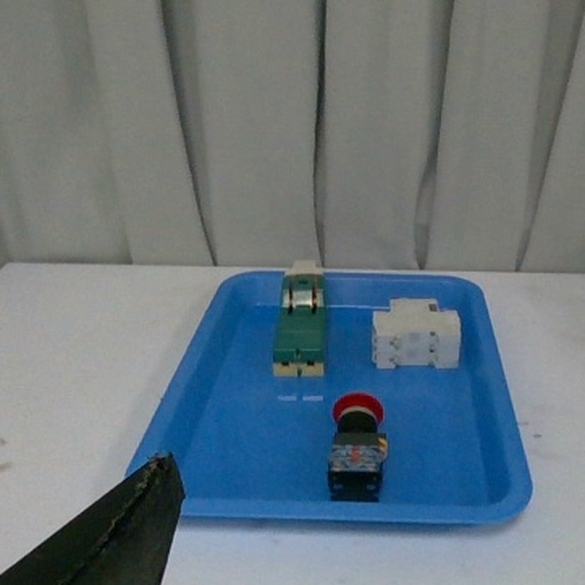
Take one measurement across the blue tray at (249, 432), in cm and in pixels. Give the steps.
Actual size ≈ 26.2 cm
Edges: (167, 392), (510, 401)
Size in pixels = √((510 − 167)² + (401 − 392)²) = 343 px
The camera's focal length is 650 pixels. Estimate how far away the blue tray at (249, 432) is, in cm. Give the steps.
Depth = focal length × actual size ÷ size in pixels = 650 × 26.2 ÷ 343 = 49.7 cm
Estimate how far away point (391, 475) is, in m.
0.464
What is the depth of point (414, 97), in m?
0.618
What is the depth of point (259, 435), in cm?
50.0
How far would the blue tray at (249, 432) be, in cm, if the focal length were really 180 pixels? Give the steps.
Depth = focal length × actual size ÷ size in pixels = 180 × 26.2 ÷ 343 = 13.7 cm
